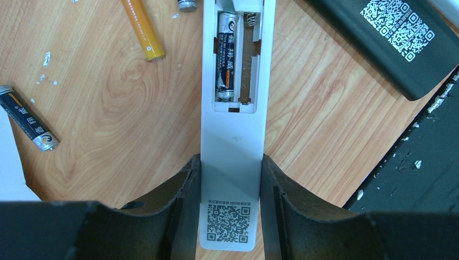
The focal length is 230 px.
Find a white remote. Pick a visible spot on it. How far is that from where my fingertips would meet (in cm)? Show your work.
Where the fingertips would meet: pixel (231, 159), depth ~ 14.9 cm
White remote: pixel (233, 132), depth ~ 12.5 cm
Ahead = object depth - fingertip depth = 12.5 - 14.9 = -2.4 cm
Right of the fingertips ~ 0.1 cm
Down from the fingertips ~ -1.7 cm
Distance = sqrt(ahead**2 + right**2 + down**2) = sqrt((-2.4)**2 + 0.1**2 + (-1.7)**2) = 2.9 cm
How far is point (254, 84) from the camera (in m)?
0.122
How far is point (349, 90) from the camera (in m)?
0.145
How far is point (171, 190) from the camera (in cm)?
8.9
